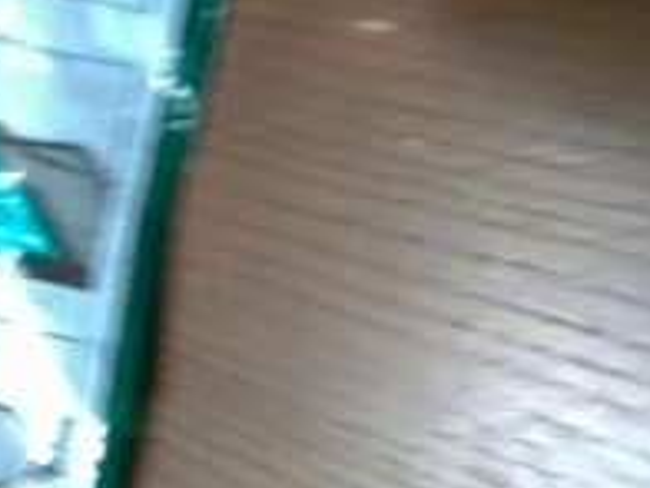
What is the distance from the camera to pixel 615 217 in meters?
0.145

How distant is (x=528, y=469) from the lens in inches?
6.28

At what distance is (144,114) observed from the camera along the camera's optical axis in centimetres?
17.6

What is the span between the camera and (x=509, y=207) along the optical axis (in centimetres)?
15.1

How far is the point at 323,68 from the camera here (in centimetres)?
15.9

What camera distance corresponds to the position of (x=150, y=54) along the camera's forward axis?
17.3cm

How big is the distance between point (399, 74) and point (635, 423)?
2.24 inches

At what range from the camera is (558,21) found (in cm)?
14.2

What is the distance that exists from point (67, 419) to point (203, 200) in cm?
5.4

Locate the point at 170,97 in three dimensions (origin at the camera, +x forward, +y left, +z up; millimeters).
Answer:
(173, 25, 24)

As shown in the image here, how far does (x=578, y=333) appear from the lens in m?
0.151

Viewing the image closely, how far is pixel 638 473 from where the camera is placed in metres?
0.152

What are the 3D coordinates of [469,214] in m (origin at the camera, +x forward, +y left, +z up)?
(0.154, -0.020, 0.004)

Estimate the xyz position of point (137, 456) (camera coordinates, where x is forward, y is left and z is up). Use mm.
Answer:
(196, 34, -38)

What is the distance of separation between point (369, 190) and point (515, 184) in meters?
0.022
